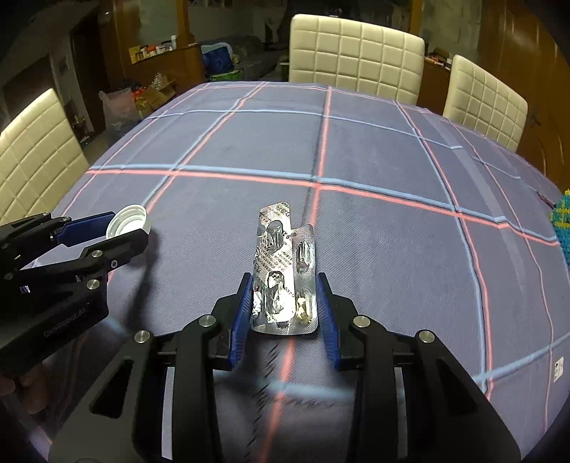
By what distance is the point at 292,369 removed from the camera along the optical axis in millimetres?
103

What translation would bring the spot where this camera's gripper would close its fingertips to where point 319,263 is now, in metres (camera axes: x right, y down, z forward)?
(0.023, -0.013, 0.017)

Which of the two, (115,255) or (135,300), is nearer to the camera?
(115,255)

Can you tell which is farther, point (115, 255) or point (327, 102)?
point (327, 102)

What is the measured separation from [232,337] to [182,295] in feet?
0.255

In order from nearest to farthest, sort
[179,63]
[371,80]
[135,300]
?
[135,300]
[371,80]
[179,63]

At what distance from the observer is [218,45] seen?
1837mm

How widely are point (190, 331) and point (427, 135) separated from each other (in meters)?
0.408

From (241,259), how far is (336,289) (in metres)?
0.066

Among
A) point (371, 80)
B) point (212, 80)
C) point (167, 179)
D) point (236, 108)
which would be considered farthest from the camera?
point (212, 80)

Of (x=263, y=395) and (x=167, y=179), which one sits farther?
(x=167, y=179)

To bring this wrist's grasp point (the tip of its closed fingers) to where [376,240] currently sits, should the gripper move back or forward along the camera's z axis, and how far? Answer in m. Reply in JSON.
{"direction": "forward", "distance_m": 0.029}

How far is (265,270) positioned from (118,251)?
0.303 feet

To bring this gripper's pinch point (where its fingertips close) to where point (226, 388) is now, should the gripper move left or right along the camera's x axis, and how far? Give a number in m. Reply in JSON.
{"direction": "left", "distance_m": 0.033}

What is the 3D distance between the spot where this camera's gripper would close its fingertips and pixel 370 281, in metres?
0.057

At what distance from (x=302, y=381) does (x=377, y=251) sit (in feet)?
0.340

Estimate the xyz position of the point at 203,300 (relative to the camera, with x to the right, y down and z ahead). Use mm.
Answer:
(-52, 46, 128)

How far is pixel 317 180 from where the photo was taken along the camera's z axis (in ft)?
0.658

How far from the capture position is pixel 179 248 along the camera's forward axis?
152mm

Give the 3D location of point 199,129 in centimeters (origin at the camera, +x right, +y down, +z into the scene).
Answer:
(-12.2, -14.3, 27.6)

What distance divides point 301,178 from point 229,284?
118mm

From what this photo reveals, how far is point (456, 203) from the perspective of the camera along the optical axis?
188mm

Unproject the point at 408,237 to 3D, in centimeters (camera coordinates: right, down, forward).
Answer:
(10.1, 0.7, 16.0)

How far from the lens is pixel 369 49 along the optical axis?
1.396 feet

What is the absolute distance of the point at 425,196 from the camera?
0.192m

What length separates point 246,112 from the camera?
12.12 inches

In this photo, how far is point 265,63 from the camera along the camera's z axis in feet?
10.286
